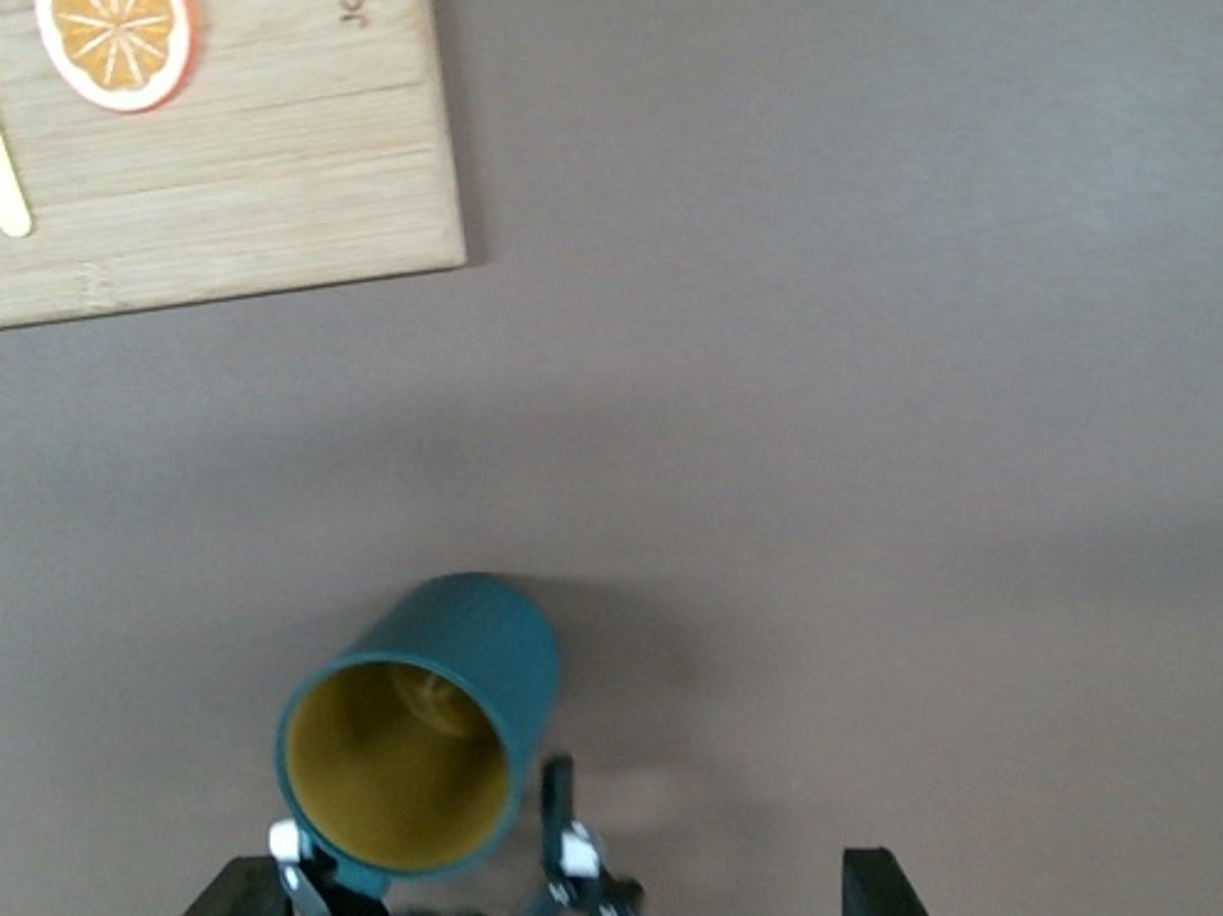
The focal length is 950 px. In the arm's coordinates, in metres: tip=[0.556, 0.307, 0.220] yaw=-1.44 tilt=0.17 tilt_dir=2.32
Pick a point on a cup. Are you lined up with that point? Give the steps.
Cup: at (411, 737)
Going straight down, the gripper lands at: (670, 553)
Offset right in the picture ≈ -0.101 m
Offset up in the picture ≈ -0.069 m
Picture right, in the arm's axes = (cos(yaw), sin(yaw)) = (cos(-1.44), sin(-1.44)) = (0.130, -0.991)
Picture up, in the arm's axes = (-sin(yaw), cos(yaw)) = (0.991, 0.130)
Move = offset right * picture right + offset up * picture up = -0.101 * (0.130, -0.991) + (-0.069) * (0.991, 0.130) = (-0.082, 0.091) m
Target = tip + move = (0.556, 0.307) + (-0.082, 0.091) = (0.474, 0.398) m
Distance to move = sqrt((-0.082)^2 + 0.091^2) = 0.122 m
Lined up (within 0.02 m)? 0.122 >= 0.02, so no
